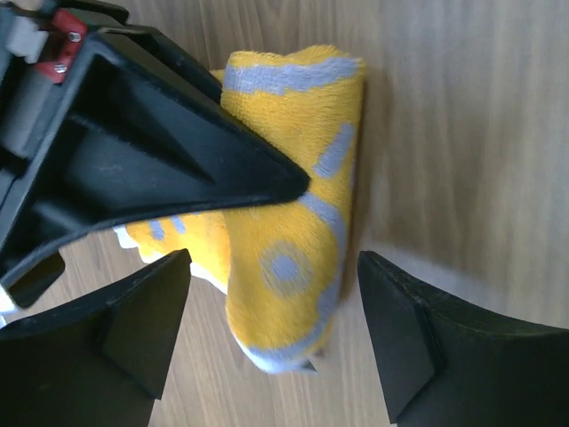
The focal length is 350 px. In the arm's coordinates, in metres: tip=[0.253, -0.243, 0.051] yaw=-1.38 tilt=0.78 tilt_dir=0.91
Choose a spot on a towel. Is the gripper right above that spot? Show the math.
Towel: at (273, 257)
Spot straight below the gripper: (273, 256)
Error right in the picture ≈ 0.004 m
Error up in the picture ≈ 0.002 m
Picture right, in the arm's axes = (cos(yaw), sin(yaw)) = (cos(-1.38), sin(-1.38)) = (0.190, -0.982)
Picture up, in the arm's axes = (-sin(yaw), cos(yaw)) = (0.982, 0.190)
Move = error right × picture right + error up × picture up = 0.004 × (0.190, -0.982) + 0.002 × (0.982, 0.190) = (0.003, -0.004) m
New position = tip + move = (0.253, -0.243) + (0.003, -0.004) = (0.256, -0.247) m
Length of the move = √(0.003² + (-0.004)²) = 0.005 m
Lined up (within 0.02 m)? 0.005 < 0.02, so yes
